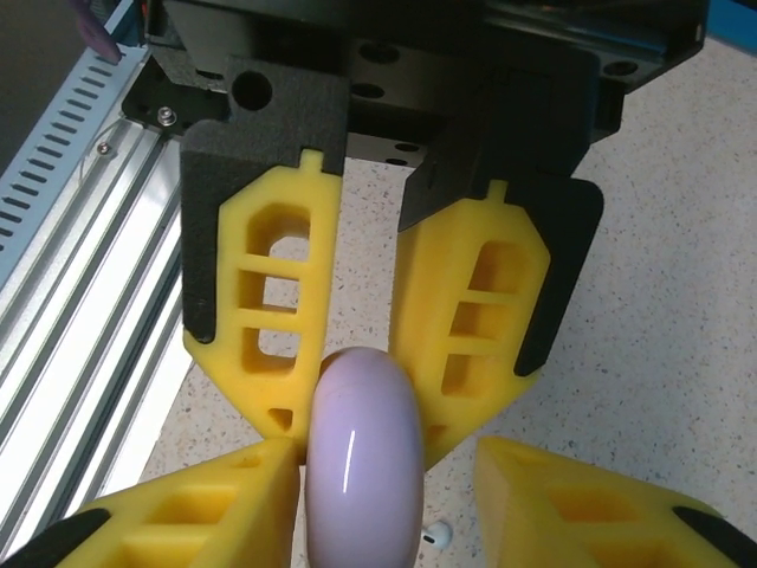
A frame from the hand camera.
For alignment with the white earbud at (x=438, y=533), what lateral step should the arm take in centimetres? -> right by 3.7 centimetres
how much further does the gripper need to advance to be level with the white earbud at (x=438, y=533)
Use centimetres. -> 13.5 centimetres
